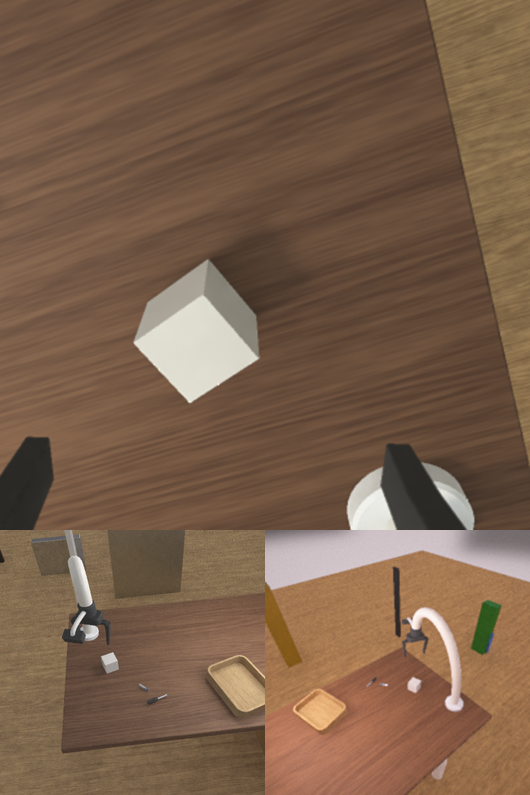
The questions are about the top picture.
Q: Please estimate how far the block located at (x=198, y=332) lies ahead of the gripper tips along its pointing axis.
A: 14.7 cm.
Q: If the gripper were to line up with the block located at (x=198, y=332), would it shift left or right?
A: Left.
